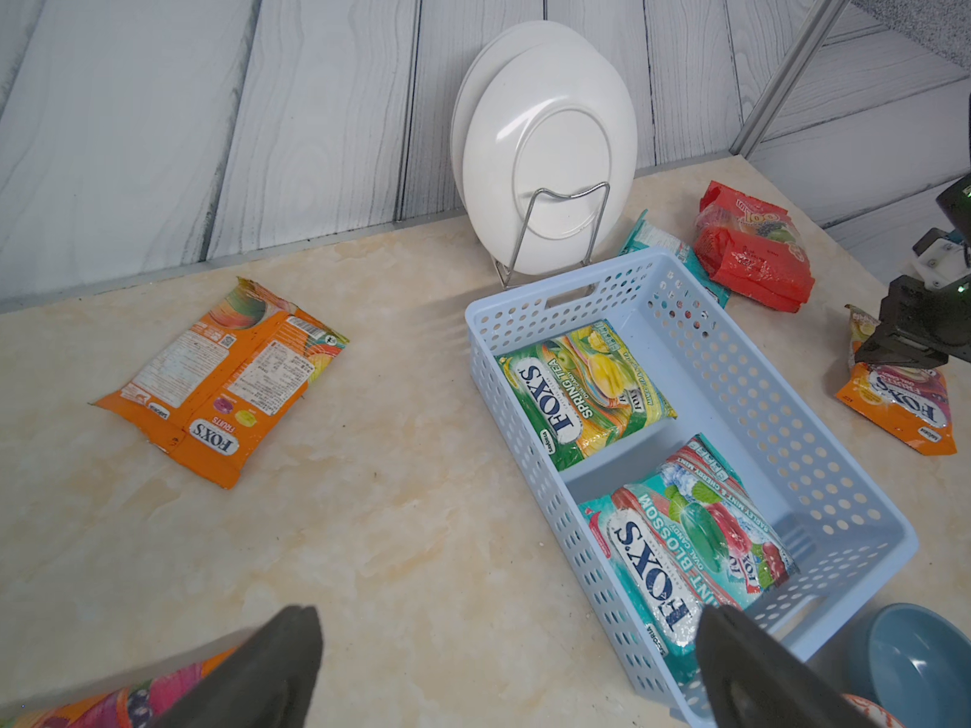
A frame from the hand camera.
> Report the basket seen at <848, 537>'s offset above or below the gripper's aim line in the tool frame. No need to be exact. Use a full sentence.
For the arm to point straight at the basket seen at <848, 537>, its up/down shift in the tool frame is 190 millimetres down.
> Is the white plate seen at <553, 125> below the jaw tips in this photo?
No.
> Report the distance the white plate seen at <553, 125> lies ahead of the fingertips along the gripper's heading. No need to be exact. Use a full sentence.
Measured along the approach axis, the fingertips are short of the white plate seen at <553, 125> by 366 millimetres.
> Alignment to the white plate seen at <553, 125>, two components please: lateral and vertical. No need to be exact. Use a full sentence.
Depth aside, aligning with the white plate seen at <553, 125> needs a move of 52 millimetres to the right and 117 millimetres up.
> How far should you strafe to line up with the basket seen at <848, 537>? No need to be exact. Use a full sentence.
The lateral shift required before the jaws line up with the basket is 316 millimetres to the right.
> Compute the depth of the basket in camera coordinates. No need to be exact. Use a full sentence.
Measured from the camera, the basket is 364 millimetres away.
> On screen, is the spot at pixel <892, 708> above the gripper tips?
No.
